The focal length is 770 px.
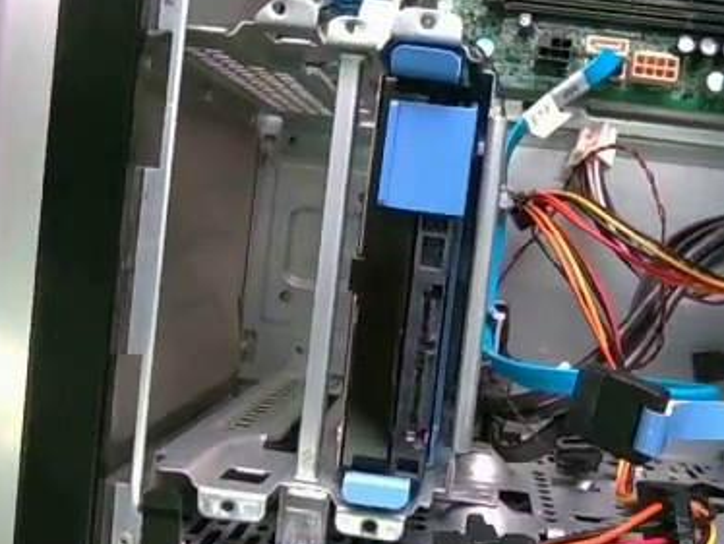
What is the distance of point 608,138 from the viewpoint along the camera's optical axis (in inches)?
12.29

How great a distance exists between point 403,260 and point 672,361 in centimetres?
19.3

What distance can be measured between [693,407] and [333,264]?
9.3 cm

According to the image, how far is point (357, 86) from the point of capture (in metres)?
0.191

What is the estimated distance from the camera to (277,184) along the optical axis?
348 mm

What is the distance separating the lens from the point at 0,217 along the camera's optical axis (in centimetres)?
37.3

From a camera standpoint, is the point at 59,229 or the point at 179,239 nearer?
the point at 59,229

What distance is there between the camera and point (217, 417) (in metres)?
0.254

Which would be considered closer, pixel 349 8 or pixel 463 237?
pixel 463 237

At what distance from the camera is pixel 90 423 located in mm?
183

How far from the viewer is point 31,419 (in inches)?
7.30

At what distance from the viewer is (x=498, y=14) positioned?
0.315 m

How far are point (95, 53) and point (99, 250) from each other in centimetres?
4.5

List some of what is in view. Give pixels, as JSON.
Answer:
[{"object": "blue data cable", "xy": [550, 376]}, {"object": "metal drive cage", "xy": [242, 376]}]

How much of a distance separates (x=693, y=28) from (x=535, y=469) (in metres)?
0.189

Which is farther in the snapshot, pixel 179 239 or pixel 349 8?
pixel 349 8

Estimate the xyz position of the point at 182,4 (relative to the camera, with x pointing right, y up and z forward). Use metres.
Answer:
(-0.041, 0.062, 0.182)

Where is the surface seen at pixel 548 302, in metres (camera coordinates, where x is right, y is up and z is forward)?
(0.083, -0.014, 0.334)
